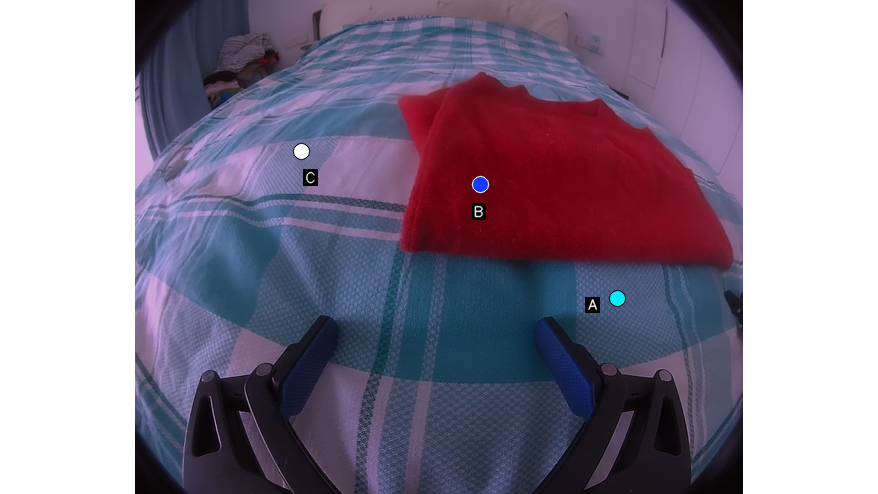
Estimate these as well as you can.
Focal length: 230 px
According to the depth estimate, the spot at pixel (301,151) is 16.8 cm from the camera.
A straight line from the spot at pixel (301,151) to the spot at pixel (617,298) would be 25.3 cm long.
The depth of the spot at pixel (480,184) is 11.9 cm.
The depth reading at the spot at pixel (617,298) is 9.5 cm.
